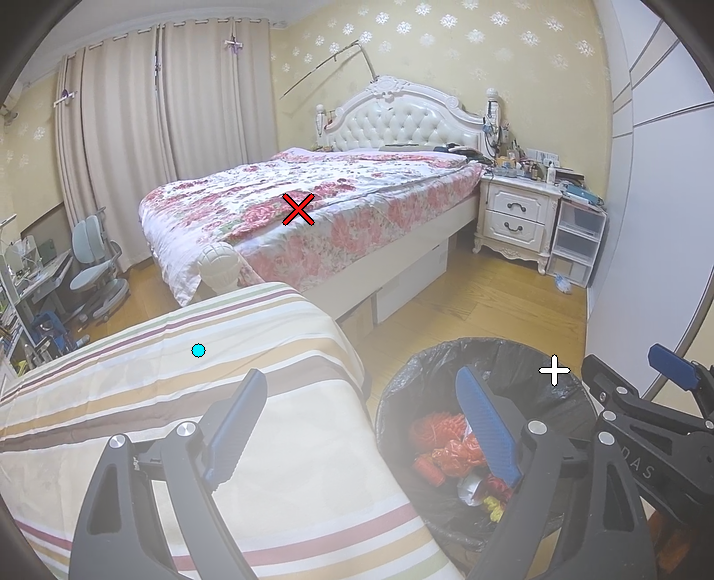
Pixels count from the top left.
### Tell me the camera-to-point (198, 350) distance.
about 25.9 centimeters

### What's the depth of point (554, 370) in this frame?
about 28.8 centimeters

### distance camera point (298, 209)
about 69.2 centimeters

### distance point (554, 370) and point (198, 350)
about 43.5 centimeters

